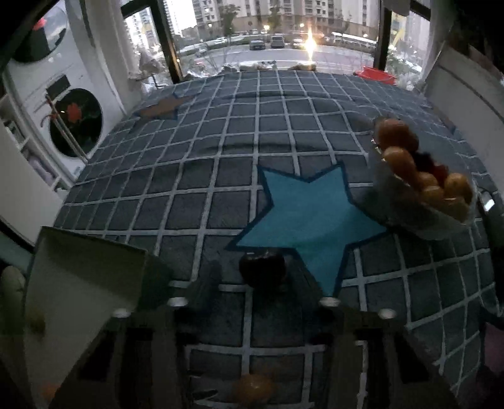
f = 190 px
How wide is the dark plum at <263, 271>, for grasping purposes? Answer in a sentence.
I'd put it at 2.7 centimetres.
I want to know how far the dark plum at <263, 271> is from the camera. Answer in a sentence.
It's 11.0 centimetres away.
